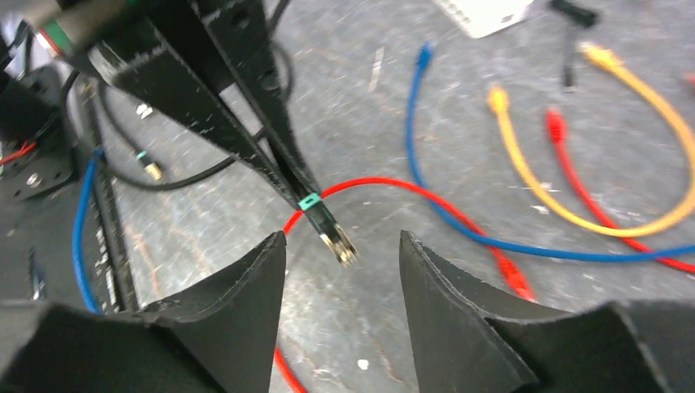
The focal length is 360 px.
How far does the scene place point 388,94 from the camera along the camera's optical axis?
388 millimetres

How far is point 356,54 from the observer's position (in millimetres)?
421

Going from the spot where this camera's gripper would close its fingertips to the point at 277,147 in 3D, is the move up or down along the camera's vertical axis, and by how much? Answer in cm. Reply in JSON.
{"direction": "up", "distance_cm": 4.2}

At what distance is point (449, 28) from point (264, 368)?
0.44 meters

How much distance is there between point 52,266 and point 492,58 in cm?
49.6

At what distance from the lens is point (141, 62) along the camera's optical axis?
0.11 m

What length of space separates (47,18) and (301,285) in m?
0.24

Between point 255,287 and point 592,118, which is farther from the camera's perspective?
point 592,118

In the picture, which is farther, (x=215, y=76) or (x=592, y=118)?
(x=592, y=118)

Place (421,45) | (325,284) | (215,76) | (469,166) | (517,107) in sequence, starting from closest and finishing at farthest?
(215,76), (325,284), (469,166), (517,107), (421,45)

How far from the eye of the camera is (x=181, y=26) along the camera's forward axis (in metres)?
0.12

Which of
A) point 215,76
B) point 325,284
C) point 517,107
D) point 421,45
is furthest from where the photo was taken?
point 421,45

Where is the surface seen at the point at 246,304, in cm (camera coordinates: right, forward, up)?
(-2.5, 8.8, -2.7)

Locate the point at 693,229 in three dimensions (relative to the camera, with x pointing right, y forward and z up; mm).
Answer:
(290, 292, -26)

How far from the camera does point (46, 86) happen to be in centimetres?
42.6

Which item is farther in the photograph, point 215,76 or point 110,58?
point 215,76

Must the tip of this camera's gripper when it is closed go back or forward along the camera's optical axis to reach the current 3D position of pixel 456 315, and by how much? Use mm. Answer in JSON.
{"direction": "back", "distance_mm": 77}

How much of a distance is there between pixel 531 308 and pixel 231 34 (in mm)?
119

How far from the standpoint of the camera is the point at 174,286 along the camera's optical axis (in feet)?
1.02

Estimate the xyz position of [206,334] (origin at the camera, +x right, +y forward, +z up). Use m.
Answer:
(-0.025, 0.064, -0.025)

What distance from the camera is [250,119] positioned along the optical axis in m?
0.37

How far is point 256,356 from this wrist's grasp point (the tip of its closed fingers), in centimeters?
6.3

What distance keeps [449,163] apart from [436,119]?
0.05 metres

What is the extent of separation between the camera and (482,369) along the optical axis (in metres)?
0.06

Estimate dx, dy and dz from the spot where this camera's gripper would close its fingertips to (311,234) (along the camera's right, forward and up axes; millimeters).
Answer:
(-30, 171, -16)

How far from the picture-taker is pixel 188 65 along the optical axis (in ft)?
0.43

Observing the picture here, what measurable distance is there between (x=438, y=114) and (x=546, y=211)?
141 millimetres
